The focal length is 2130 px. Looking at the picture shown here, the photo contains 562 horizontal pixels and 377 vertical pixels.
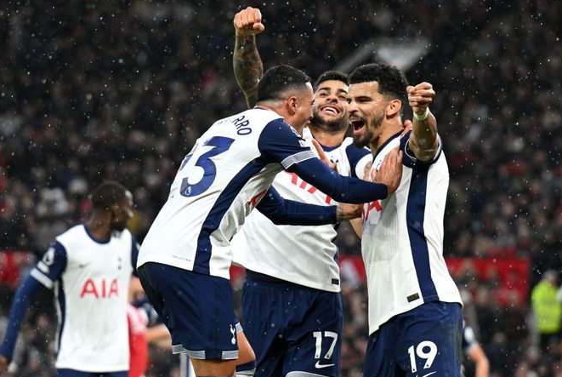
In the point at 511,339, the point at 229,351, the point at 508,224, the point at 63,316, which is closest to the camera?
the point at 229,351

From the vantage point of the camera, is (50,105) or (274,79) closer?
(274,79)

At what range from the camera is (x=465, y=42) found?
4198cm

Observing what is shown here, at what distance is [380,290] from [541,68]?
97.6ft

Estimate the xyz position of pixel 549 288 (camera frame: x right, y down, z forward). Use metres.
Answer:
(3.70, 1.38, 29.32)

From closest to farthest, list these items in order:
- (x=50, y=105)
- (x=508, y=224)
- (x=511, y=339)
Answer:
1. (x=511, y=339)
2. (x=508, y=224)
3. (x=50, y=105)

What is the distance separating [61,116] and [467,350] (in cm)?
2278

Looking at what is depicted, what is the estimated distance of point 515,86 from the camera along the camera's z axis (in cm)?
3966

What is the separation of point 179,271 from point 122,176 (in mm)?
26351

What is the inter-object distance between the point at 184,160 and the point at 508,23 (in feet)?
103

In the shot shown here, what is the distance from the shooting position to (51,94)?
41.1 m

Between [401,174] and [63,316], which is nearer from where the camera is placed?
[401,174]

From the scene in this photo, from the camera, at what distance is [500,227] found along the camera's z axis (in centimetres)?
3260

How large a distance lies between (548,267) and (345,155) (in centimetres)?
1814

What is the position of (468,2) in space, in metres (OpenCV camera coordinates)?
(3.83, -3.80, 43.63)

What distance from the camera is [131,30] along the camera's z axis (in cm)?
4359

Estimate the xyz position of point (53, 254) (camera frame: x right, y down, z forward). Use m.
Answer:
(-1.72, 0.50, 16.17)

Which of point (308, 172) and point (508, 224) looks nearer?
point (308, 172)

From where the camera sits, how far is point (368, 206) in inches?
458

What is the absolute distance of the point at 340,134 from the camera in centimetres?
1352

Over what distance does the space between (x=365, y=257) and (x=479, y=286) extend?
1761 cm

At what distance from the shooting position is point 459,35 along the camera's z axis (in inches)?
1672

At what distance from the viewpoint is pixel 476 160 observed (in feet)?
118
